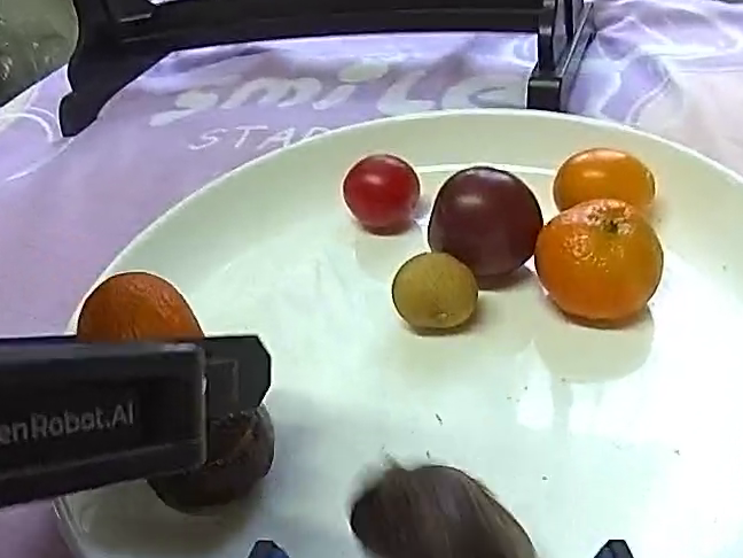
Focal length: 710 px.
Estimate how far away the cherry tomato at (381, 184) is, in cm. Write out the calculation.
True size ≈ 3.3 cm
Opposite edges: (381, 154), (381, 234)
Size in the image = 234 − 154 = 80 px
Distance from the camera = focal length × true size ÷ size in the image = 710 × 3.3 ÷ 80 = 29.3 cm
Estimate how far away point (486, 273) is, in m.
0.246
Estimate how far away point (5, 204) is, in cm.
36.0
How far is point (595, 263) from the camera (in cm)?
22.1
